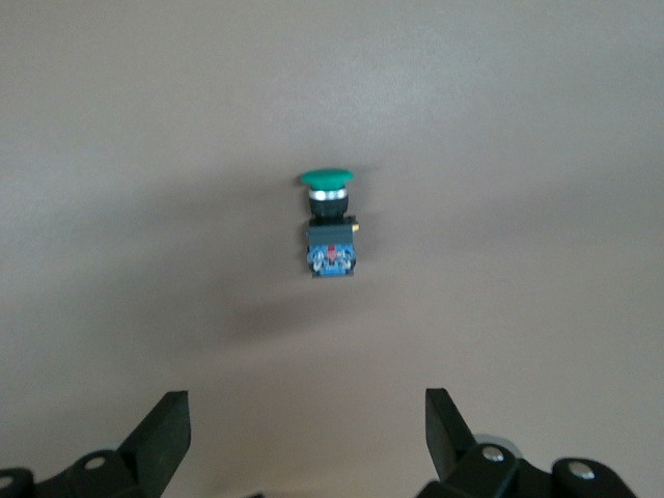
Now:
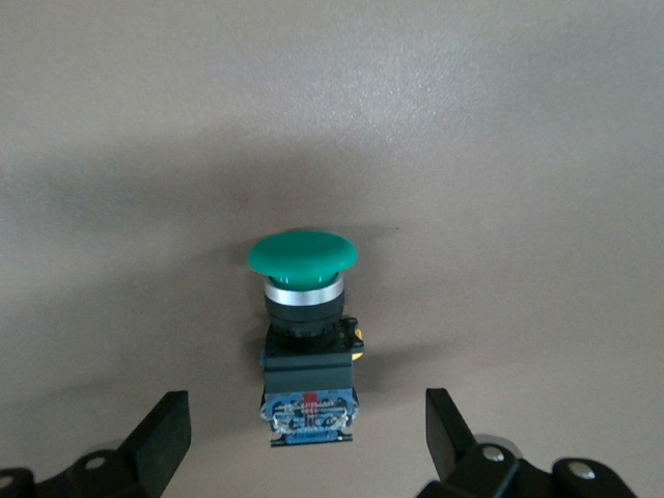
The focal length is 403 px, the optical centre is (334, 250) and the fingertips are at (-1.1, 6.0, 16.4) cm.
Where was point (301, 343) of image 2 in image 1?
[326, 220]
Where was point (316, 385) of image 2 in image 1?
[334, 242]
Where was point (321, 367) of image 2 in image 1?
[336, 232]
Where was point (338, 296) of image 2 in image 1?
[345, 196]
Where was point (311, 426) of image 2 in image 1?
[332, 266]
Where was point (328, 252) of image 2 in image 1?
[339, 173]
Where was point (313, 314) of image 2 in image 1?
[332, 204]
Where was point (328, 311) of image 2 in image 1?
[340, 203]
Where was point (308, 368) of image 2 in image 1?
[330, 233]
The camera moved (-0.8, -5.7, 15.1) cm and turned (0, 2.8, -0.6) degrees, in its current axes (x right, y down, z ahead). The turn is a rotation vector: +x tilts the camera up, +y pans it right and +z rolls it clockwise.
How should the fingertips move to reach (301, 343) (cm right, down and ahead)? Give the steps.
In image 1: (326, 220)
Lens distortion: small
With the camera's turn undone = (326, 220) rotated by (0, -2.8, 0.6) degrees = (307, 220)
Shift in y = 220 - 343 = -123 px
Pixels from centre = 220 - 250 = -30 px
Depth = (focal length * move down - pixels from centre * move ahead) / shift = (403 * (-5.7) - (-30) * 15.1) / (-123) = (-2297.1 - (-453)) / (-123) = -1844.1 / (-123) = 15.0 cm
Right of the camera = (x - centre x) * depth / focal length = (301 - 334) * 15.0 / 403 = -1.2 cm
Down from the camera = (y - centre y) * depth / focal length = (343 - 250) * 15.0 / 403 = 3.5 cm
From the fingertips = (right, down, depth) - fingertips = (-1.2, 3.5, 15.0) - (-1.1, 6.0, 16.4) = (-0.1, -2.5, -1.4) cm
Between the fingers? no
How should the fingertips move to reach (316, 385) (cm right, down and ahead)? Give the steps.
In image 1: (334, 242)
Lens distortion: small
With the camera's turn undone = (334, 242) rotated by (0, -2.8, 0.6) degrees = (314, 242)
Shift in y = 242 - 385 = -143 px
Pixels from centre = 242 - 250 = -8 px
Depth = (focal length * move down - pixels from centre * move ahead) / shift = (403 * (-5.7) - (-8) * 15.1) / (-143) = (-2297.1 - (-120.8)) / (-143) = -2176.3 / (-143) = 15.2 cm
Right of the camera = (x - centre x) * depth / focal length = (316 - 334) * 15.2 / 403 = -0.7 cm
Down from the camera = (y - centre y) * depth / focal length = (385 - 250) * 15.2 / 403 = 5.1 cm
From the fingertips = (right, down, depth) - fingertips = (-0.7, 5.1, 15.2) - (-1.1, 6.0, 16.4) = (0.4, -0.9, -1.2) cm
Between the fingers? yes
